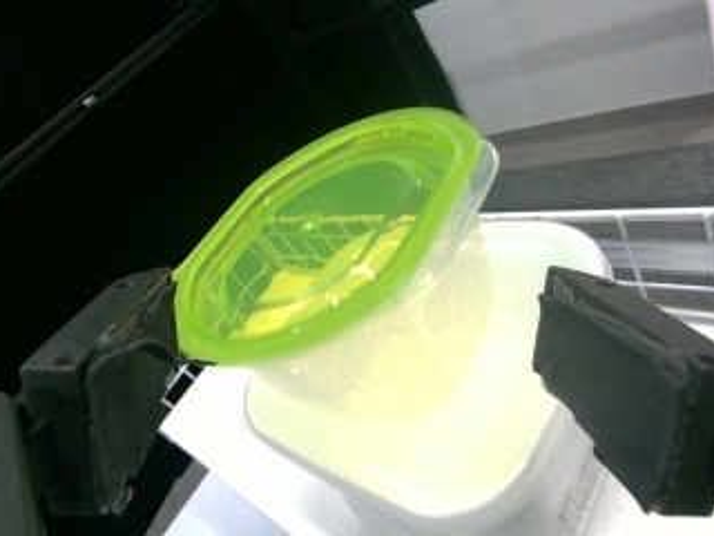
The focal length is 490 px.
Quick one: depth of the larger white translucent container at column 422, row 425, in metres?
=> That's 0.151 m.
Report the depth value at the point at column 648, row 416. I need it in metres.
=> Somewhere near 0.074 m.
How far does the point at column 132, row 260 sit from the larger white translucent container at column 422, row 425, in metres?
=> The distance is about 1.062 m.
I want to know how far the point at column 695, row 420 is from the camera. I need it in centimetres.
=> The depth is 6.9 cm.
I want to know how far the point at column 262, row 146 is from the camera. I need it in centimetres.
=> Looks like 127.8 cm.
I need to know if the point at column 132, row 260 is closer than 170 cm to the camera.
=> yes
